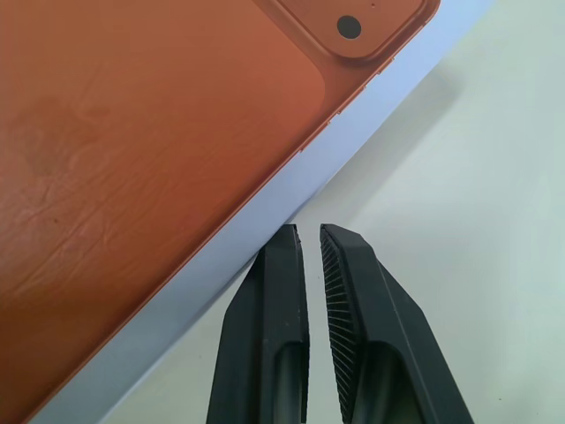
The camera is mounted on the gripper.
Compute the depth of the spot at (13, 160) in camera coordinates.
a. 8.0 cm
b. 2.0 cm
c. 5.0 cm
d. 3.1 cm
a
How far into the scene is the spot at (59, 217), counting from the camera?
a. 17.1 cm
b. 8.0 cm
b
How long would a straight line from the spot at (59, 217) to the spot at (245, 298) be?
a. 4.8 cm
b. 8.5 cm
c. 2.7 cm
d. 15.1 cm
a
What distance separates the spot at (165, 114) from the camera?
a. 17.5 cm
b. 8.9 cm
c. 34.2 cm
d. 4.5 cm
b
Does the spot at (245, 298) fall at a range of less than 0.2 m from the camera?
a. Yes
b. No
a
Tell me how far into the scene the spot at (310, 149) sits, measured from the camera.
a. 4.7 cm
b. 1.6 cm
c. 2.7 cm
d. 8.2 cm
d
